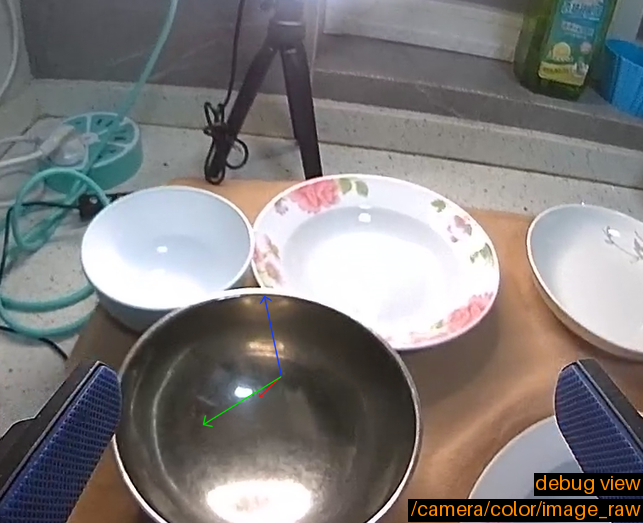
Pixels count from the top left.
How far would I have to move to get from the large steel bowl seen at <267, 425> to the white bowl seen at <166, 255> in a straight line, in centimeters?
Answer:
Approximately 14.8 centimeters.
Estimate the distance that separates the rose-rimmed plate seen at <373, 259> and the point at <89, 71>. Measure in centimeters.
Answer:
Approximately 41.4 centimeters.
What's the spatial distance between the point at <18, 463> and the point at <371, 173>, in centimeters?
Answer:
Approximately 52.6 centimeters.
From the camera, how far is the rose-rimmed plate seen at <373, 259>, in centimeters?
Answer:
Approximately 39.5 centimeters.
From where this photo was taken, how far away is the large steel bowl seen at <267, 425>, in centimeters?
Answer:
Approximately 25.7 centimeters.
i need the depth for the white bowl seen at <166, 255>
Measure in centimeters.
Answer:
Approximately 34.8 centimeters.
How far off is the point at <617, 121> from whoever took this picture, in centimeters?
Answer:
Approximately 53.1 centimeters.
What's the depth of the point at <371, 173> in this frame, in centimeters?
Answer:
Approximately 57.0 centimeters.
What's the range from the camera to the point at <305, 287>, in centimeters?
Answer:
Approximately 36.3 centimeters.
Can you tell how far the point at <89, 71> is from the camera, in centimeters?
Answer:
Approximately 54.7 centimeters.
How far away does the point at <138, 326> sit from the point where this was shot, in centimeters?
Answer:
Approximately 30.0 centimeters.
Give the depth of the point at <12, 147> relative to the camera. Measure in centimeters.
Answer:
Approximately 52.4 centimeters.
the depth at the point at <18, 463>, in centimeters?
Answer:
Approximately 7.2 centimeters.
